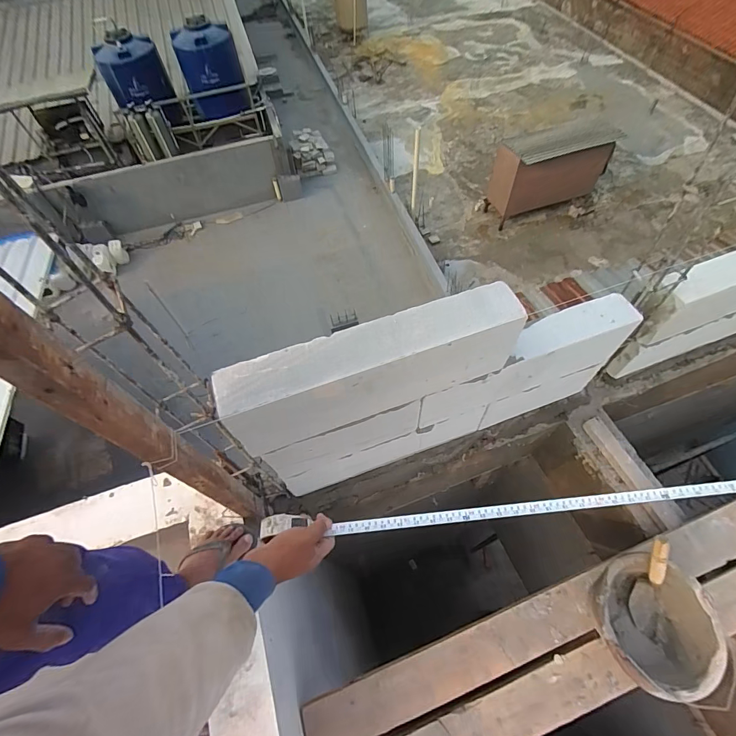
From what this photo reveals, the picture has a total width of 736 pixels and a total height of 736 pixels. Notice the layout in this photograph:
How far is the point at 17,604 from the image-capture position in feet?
1.390

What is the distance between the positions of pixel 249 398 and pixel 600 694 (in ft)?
3.364

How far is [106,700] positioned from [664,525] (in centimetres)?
130.9

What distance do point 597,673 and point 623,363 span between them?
0.843 meters

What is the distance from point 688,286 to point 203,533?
1.355 m

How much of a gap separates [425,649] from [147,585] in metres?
0.666

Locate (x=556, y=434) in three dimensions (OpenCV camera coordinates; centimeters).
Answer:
(66.8, 23.4, 138.6)

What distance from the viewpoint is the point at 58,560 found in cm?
46.8

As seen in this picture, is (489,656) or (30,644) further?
(489,656)

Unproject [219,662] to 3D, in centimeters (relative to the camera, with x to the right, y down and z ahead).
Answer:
(-13.9, 27.6, 36.6)

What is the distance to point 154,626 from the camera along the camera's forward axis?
0.369 meters

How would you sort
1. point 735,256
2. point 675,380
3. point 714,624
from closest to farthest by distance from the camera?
point 714,624, point 735,256, point 675,380

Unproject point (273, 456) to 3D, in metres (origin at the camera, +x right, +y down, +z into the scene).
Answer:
(-0.205, 0.192, 0.849)

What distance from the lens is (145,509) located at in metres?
0.964

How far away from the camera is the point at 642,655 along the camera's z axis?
83.8 centimetres

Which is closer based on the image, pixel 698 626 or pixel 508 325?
pixel 508 325

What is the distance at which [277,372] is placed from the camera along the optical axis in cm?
69.8

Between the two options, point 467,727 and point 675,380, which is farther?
point 675,380

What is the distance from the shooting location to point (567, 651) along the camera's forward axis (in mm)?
922

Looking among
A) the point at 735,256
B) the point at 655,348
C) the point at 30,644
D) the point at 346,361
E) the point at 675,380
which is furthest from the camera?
the point at 675,380

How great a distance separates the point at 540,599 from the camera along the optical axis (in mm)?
971

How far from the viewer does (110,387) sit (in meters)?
0.478

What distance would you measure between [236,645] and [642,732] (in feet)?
8.343
